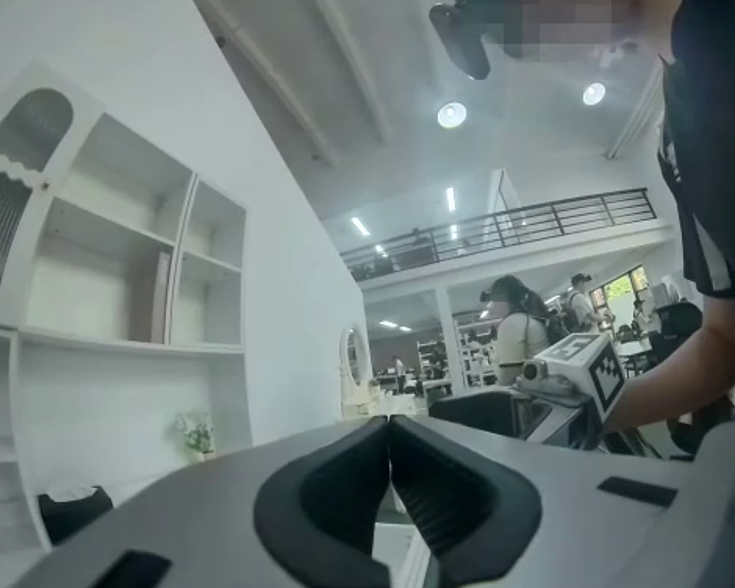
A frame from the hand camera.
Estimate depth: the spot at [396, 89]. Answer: approximately 4.008 m
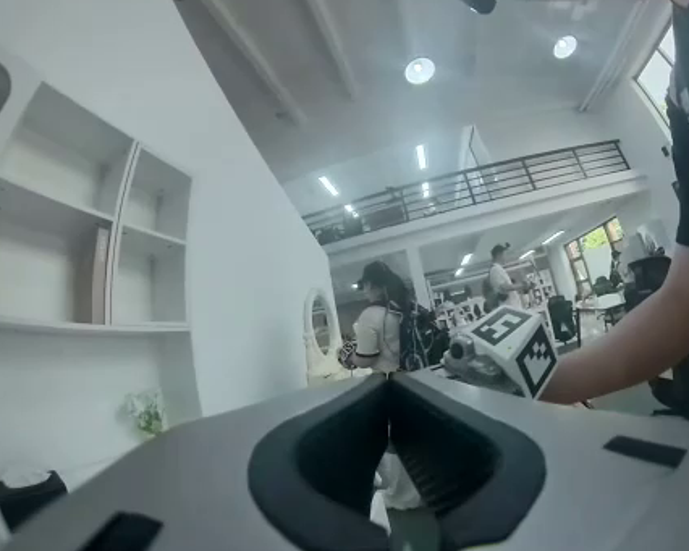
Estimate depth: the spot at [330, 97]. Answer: approximately 4.597 m
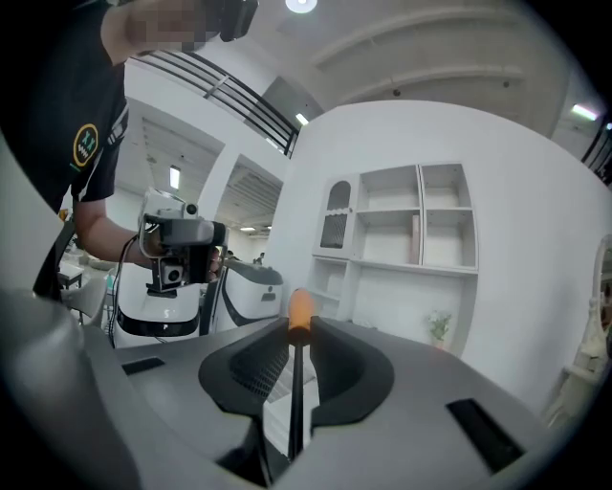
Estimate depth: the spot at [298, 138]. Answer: approximately 2.248 m
